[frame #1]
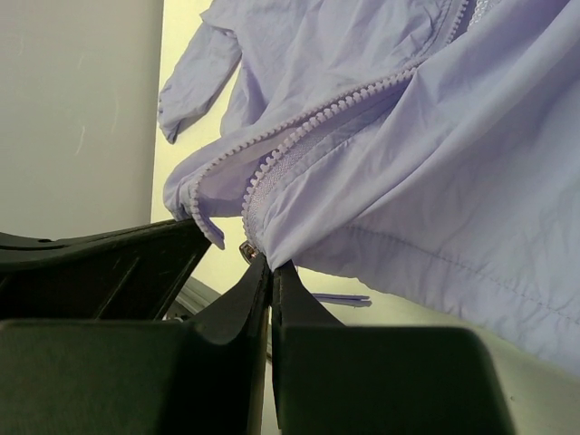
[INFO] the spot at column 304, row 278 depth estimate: 35.0 cm
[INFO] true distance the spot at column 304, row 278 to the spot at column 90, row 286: 21.9 cm
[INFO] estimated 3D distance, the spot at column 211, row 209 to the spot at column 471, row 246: 14.1 cm
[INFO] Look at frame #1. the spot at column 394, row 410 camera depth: 2.9 cm
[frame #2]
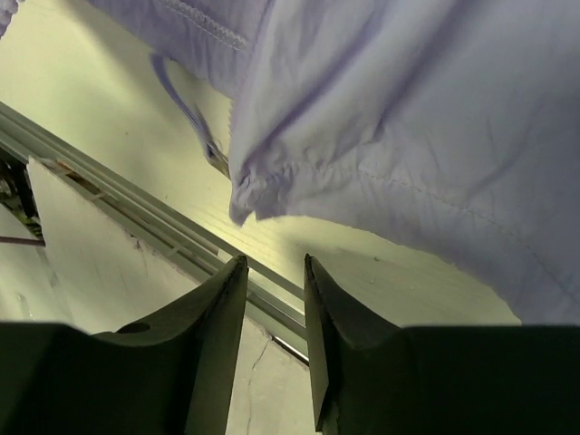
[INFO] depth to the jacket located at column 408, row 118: 11.5 cm
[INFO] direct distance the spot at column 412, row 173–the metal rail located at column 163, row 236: 18.3 cm
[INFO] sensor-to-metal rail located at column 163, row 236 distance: 24.7 cm
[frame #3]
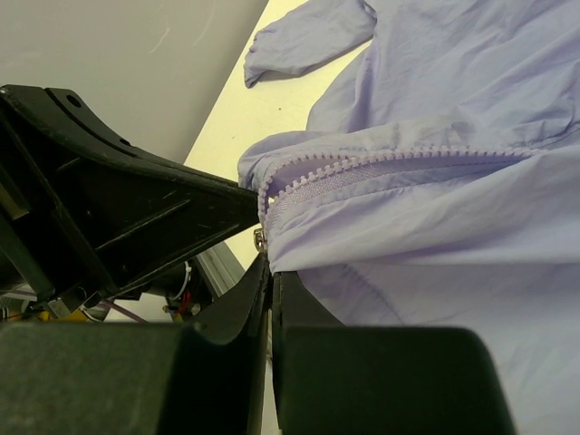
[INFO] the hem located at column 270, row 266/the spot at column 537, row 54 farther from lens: the spot at column 537, row 54
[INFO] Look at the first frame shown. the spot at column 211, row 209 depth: 16.9 cm
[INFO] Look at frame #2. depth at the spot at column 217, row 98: 16.2 cm
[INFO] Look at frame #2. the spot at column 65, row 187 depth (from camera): 30.0 cm
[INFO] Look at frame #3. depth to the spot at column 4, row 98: 14.1 cm
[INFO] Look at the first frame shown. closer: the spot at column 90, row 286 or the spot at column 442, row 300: the spot at column 90, row 286
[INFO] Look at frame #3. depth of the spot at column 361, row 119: 34.6 cm
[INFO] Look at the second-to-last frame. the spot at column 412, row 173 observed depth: 12.1 cm
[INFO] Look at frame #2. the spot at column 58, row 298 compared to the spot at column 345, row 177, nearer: the spot at column 345, row 177
